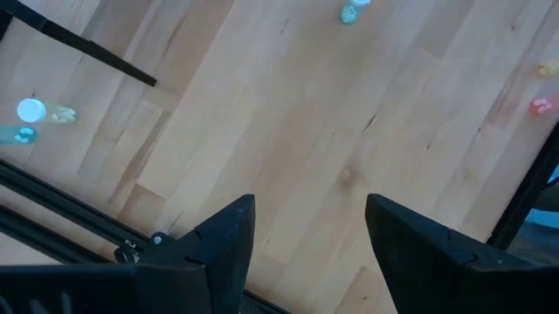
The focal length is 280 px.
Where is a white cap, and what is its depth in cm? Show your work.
Pixel: (31, 109)
Opposite edges: (17, 110), (45, 110)
Apparent span = 45 - 17 = 28 px
Physical span ≈ 2.9 cm
Depth = focal length * physical span / apparent span = 280 * 2.9 / 28 = 29.0 cm
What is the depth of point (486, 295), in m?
0.051
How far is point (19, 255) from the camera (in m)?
0.380
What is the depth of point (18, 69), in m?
0.371
